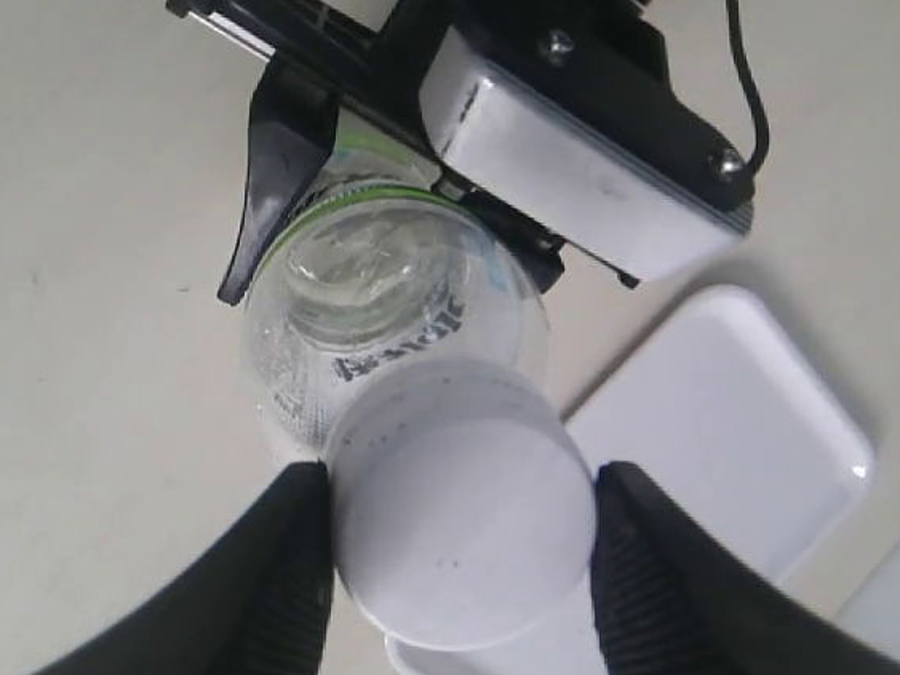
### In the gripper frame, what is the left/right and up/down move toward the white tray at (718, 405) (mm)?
right: 135 millimeters, down: 117 millimeters

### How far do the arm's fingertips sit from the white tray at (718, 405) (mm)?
approximately 312 millimeters

